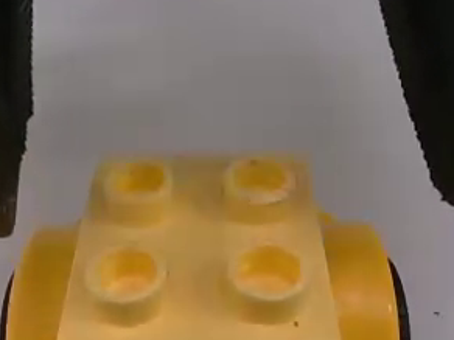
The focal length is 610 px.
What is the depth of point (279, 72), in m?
0.174
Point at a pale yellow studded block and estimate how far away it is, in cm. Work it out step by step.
Pixel: (199, 326)
Endpoints: (67, 293), (331, 293)
Span in pixels = 331 - 67 = 264 px
True span: about 3.3 cm
Depth = focal length * true span / span in pixels = 610 * 3.3 / 264 = 7.6 cm
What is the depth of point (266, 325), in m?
0.071
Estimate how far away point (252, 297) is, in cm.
7.1
